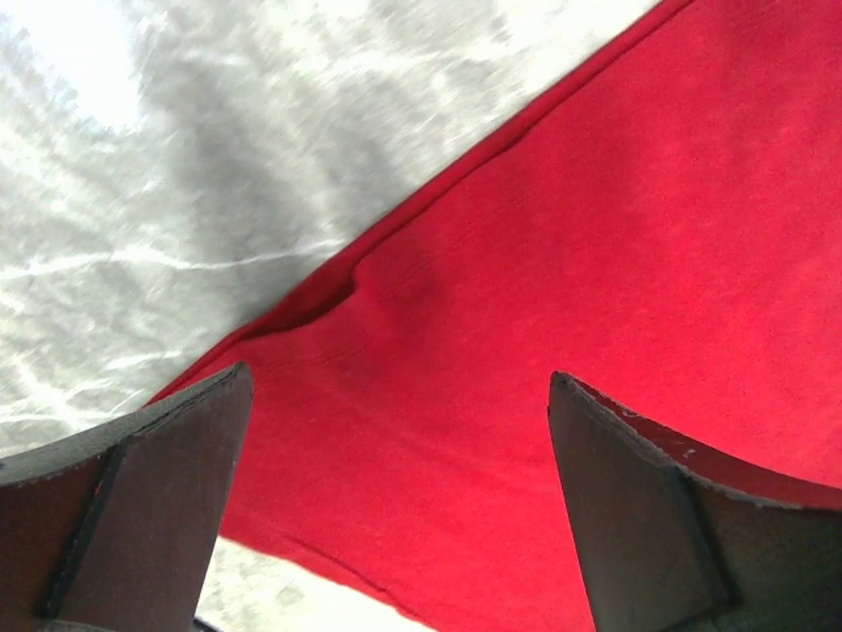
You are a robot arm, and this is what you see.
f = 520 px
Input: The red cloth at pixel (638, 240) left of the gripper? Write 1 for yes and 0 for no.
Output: 0
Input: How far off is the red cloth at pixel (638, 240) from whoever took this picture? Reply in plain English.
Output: The red cloth at pixel (638, 240) appears at a camera distance of 243 mm.
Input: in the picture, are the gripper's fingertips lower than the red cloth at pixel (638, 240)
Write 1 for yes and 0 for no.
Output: 1.
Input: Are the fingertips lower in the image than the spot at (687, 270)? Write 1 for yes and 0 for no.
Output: 1.
